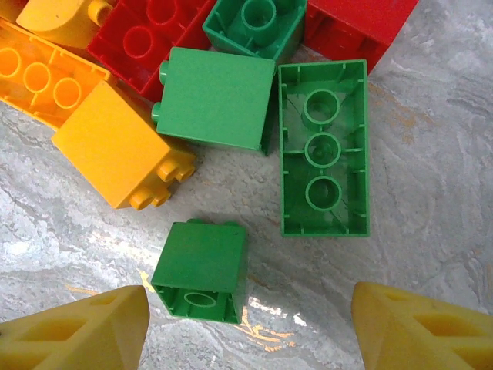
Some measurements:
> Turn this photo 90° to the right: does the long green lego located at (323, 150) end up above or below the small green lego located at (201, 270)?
below
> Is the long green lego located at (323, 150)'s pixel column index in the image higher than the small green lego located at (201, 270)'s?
yes
